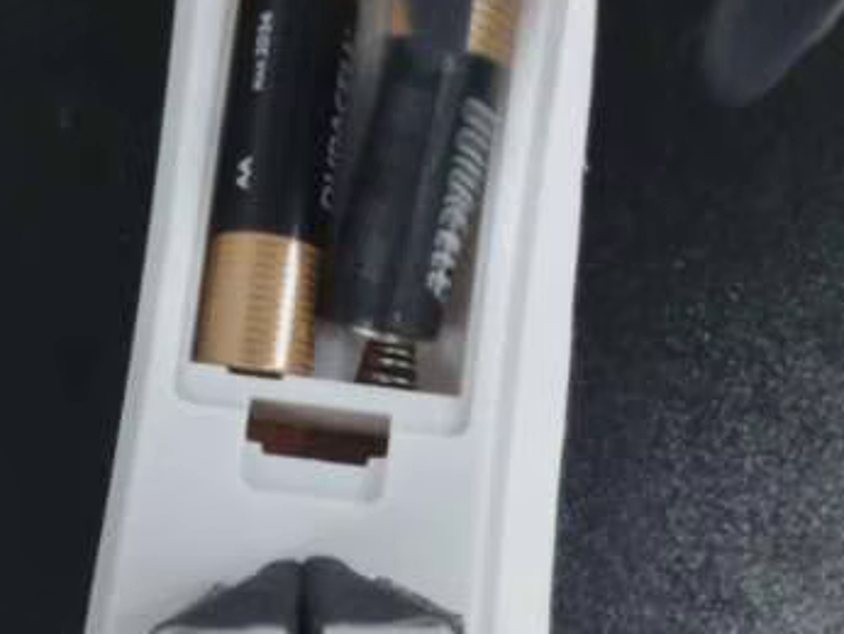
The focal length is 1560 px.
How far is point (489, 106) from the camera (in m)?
0.188
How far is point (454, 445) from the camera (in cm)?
19.2
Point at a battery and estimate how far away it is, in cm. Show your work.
Pixel: (289, 91)
Opposite edges: (220, 154), (339, 169)
Apparent size = sqrt((339 - 220)^2 + (169 - 154)^2) = 120 px
Physical size: about 1.5 cm
Distance from the camera = focal length * physical size / apparent size = 1560 * 1.5 / 120 = 19.5 cm
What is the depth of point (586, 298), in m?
0.233
